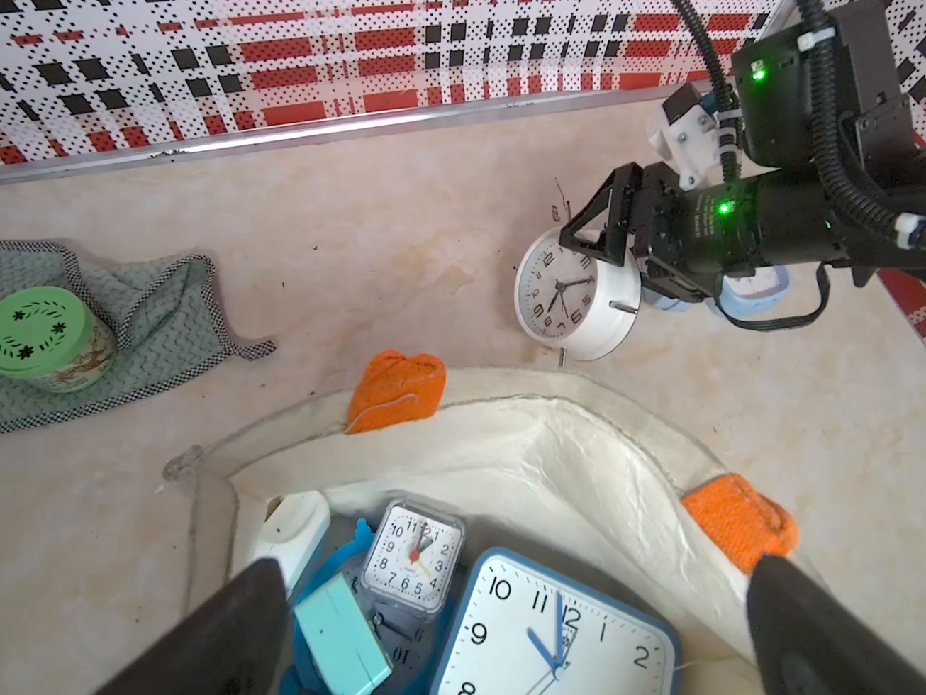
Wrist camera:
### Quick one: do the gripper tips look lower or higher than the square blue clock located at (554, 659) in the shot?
Higher

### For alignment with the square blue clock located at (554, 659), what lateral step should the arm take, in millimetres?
Right: 24 millimetres

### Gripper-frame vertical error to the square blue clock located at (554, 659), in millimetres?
Down: 231 millimetres

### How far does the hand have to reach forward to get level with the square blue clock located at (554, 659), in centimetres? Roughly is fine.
11 centimetres

